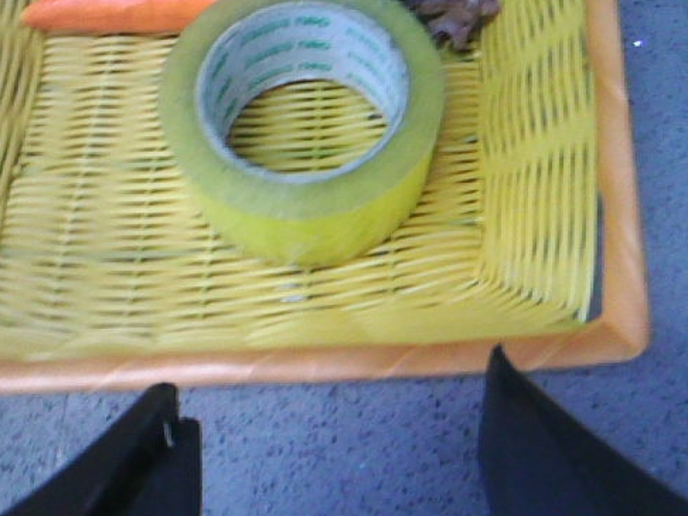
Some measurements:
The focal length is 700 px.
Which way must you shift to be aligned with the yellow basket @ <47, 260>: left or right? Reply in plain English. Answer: From the hand's current position, the yellow basket is to the left.
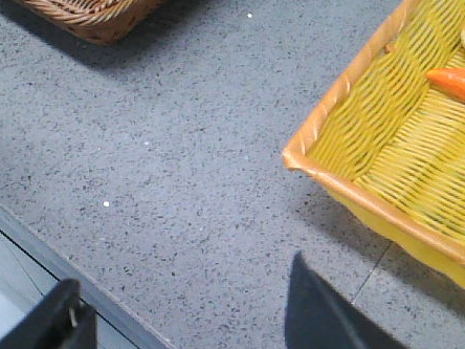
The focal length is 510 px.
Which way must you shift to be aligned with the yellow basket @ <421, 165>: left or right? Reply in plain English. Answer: From the hand's current position, the yellow basket @ <421, 165> is to the right.
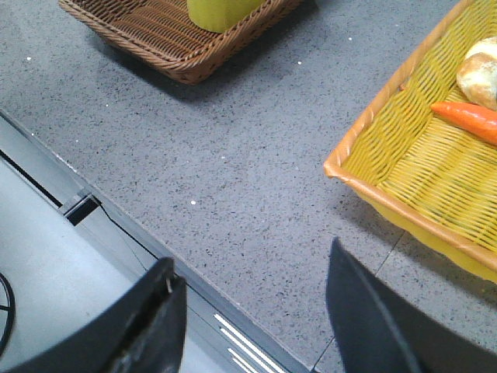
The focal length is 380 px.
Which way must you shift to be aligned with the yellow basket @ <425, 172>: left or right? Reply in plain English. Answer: From the hand's current position, the yellow basket @ <425, 172> is to the right.
